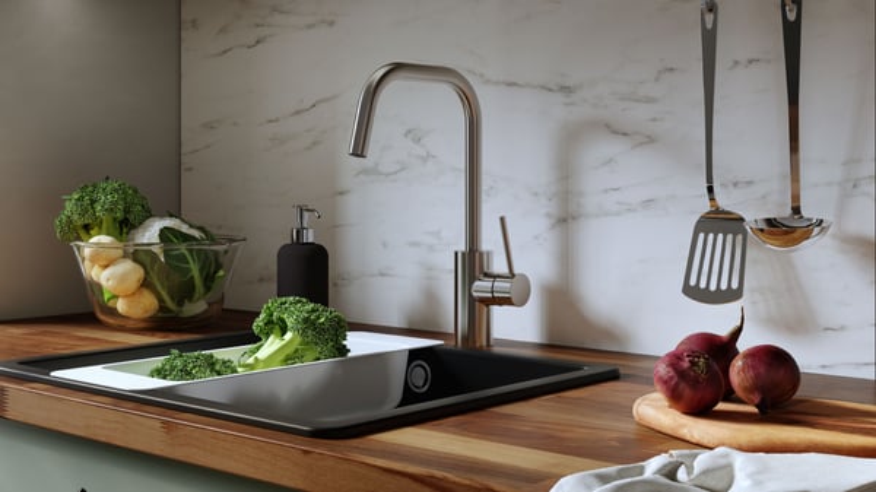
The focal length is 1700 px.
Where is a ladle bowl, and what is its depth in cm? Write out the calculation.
Position in the image: (787, 231)
Endpoints: (749, 231), (830, 227)
Span in the image = √((830 − 749)² + (231 − 227)²) = 81 px
Physical span ≈ 9.7 cm
Depth = focal length × physical span ÷ span in the image = 1700 × 9.7 ÷ 81 = 203.6 cm
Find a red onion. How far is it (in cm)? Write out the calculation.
Position in the image: (717, 349)
Endpoints: (701, 332), (732, 393)
Span in the image = √((732 − 701)² + (393 − 332)²) = 68 px
Physical span ≈ 7.6 cm
Depth = focal length × physical span ÷ span in the image = 1700 × 7.6 ÷ 68 = 190.0 cm
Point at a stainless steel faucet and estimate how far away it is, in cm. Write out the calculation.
Position in the image: (470, 259)
Endpoints: (403, 63), (491, 343)
Span in the image = √((491 − 403)² + (343 − 63)²) = 294 px
Physical span ≈ 39.1 cm
Depth = focal length × physical span ÷ span in the image = 1700 × 39.1 ÷ 294 = 226.1 cm
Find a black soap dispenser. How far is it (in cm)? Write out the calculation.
Position in the image: (304, 263)
Endpoints: (301, 205), (305, 298)
Span in the image = √((305 − 301)² + (298 − 205)²) = 93 px
Physical span ≈ 13.1 cm
Depth = focal length × physical span ÷ span in the image = 1700 × 13.1 ÷ 93 = 239.5 cm
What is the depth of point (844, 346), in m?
2.067
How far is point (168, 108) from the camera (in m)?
2.770
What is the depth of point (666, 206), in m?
2.194
